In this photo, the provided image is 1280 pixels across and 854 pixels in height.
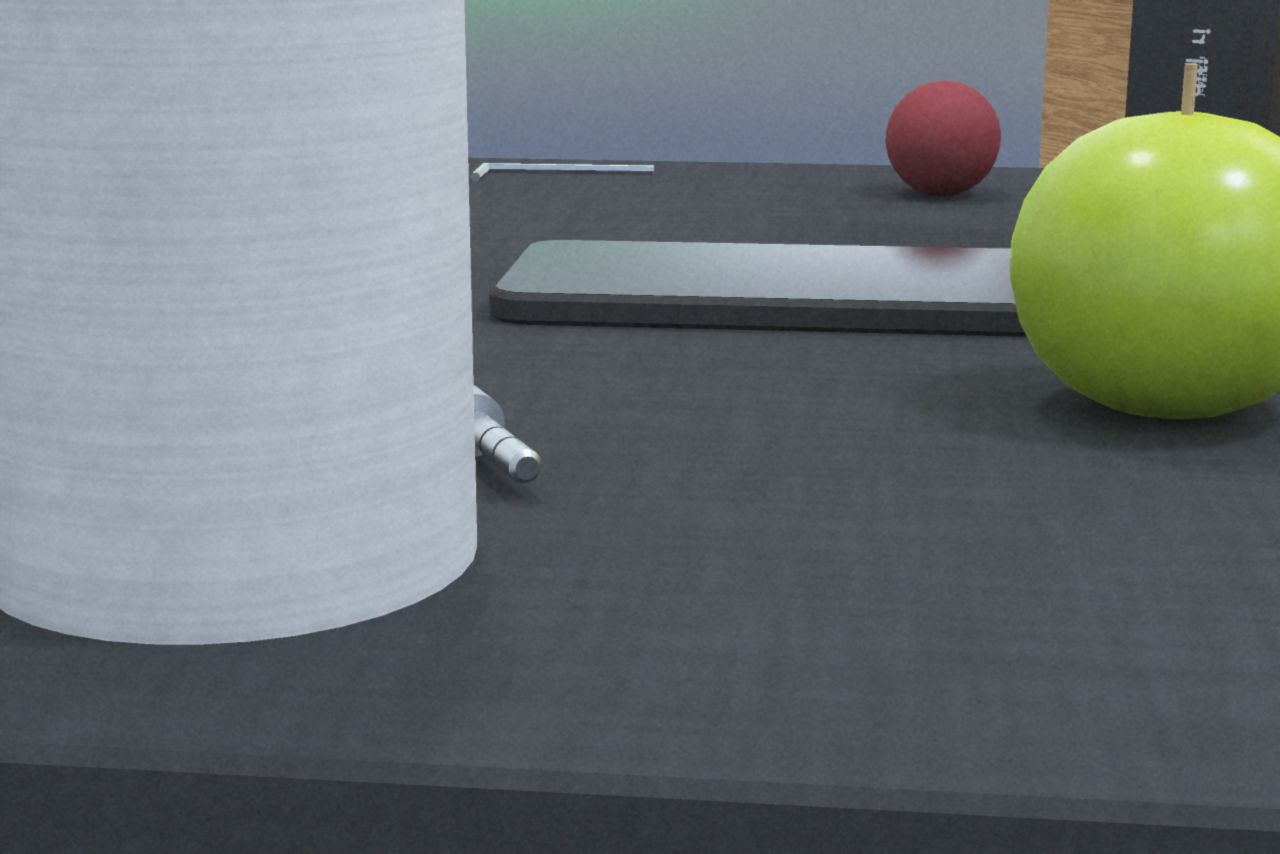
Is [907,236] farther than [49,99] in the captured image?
Yes

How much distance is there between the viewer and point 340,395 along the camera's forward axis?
28.5 cm

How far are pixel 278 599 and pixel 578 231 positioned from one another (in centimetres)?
33.9

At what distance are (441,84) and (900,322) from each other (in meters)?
0.210

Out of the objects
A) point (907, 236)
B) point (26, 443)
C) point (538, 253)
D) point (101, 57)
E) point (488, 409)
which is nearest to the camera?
point (101, 57)

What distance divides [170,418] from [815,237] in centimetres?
35.4

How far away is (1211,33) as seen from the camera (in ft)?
1.722

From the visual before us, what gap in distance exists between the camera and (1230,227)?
370mm

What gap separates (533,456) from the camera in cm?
35.0

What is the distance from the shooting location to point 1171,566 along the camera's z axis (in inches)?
12.59

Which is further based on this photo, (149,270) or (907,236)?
(907,236)

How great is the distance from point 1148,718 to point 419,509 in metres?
0.113

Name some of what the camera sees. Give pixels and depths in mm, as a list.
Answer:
- phone (760, 287): 493 mm
- hex key (561, 169): 729 mm

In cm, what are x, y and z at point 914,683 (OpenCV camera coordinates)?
(3.9, 3.6, 27.4)

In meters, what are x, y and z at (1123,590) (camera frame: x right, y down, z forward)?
(0.077, 0.026, 0.309)

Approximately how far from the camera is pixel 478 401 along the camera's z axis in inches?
14.80

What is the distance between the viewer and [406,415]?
29.4 centimetres

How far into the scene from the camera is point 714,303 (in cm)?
48.1
